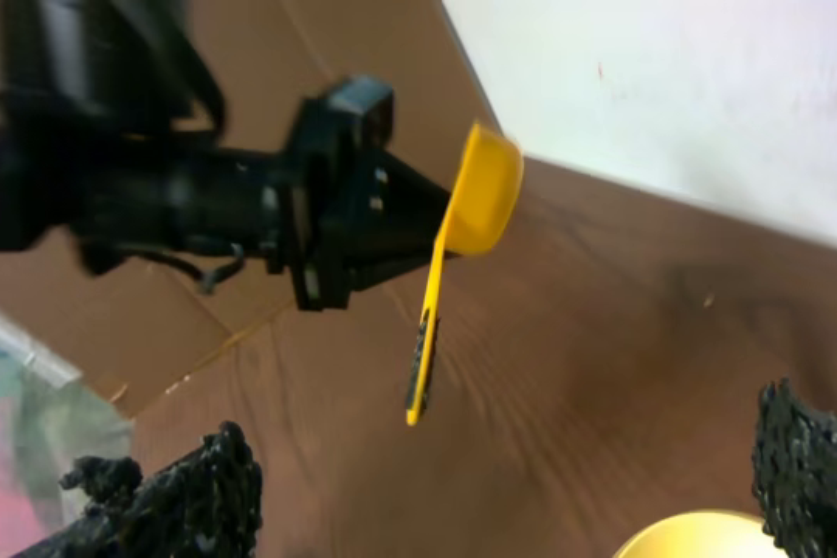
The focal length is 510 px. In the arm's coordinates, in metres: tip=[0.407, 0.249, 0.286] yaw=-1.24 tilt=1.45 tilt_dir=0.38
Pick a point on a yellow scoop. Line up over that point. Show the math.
Yellow scoop: pixel (489, 177)
Going straight down, the gripper lands: below the picture
Offset right in the picture: about -0.002 m
Offset up in the picture: about 0.160 m
Picture right, in the arm's axes = (cos(yaw), sin(yaw)) = (cos(-1.24), sin(-1.24)) = (0.325, -0.946)
Picture up, in the arm's axes = (-sin(yaw), cos(yaw)) = (0.946, 0.325)
Move = offset right * picture right + offset up * picture up = -0.002 * (0.325, -0.946) + 0.160 * (0.946, 0.325) = (0.151, 0.054) m
New position = tip + move = (0.407, 0.249) + (0.151, 0.054) = (0.558, 0.303) m
Length of the move = sqrt(0.151^2 + 0.054^2) = 0.160 m
Lined up to begin with (within 0.02 m)? 0.160 >= 0.02, so no
